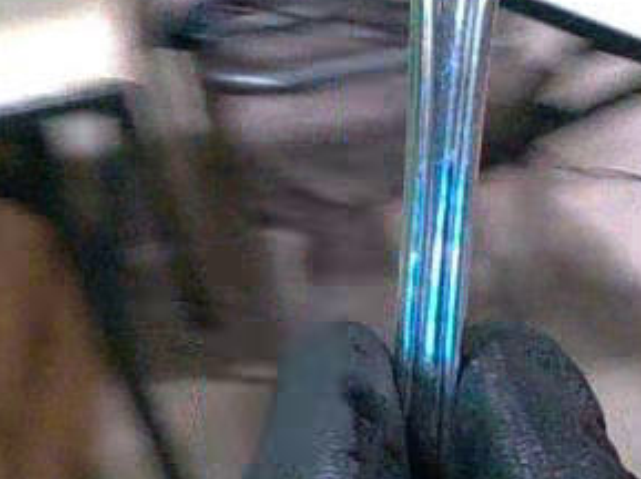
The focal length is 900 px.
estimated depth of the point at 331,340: 9.0 cm
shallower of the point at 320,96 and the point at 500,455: the point at 500,455
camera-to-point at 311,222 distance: 104.0 cm
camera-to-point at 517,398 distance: 7.9 cm
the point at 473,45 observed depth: 8.8 cm
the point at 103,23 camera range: 58.4 cm
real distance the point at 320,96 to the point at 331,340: 94.0 cm
